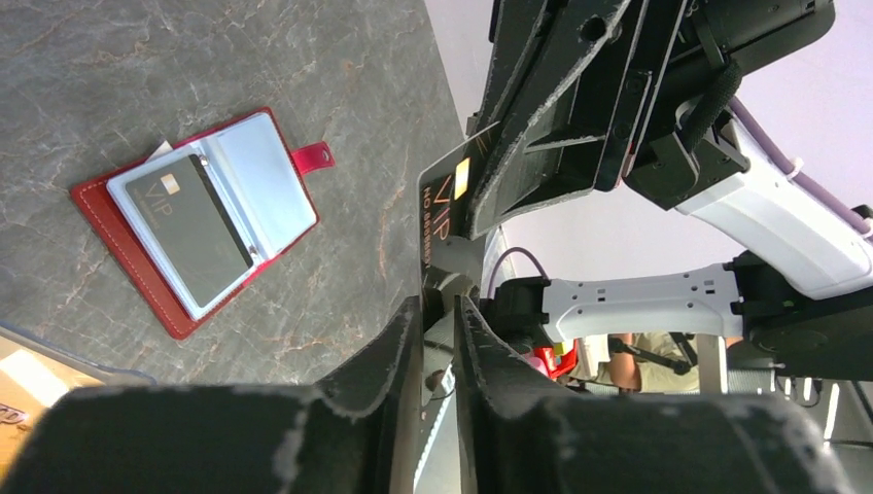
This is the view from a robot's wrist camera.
Which is at less depth: the black card or the card holder at (310, 159)?
Answer: The black card.
Work out how long the black card is.
Answer: About 84 mm.
Determine the physical width of the black card.
Answer: About 49 mm.
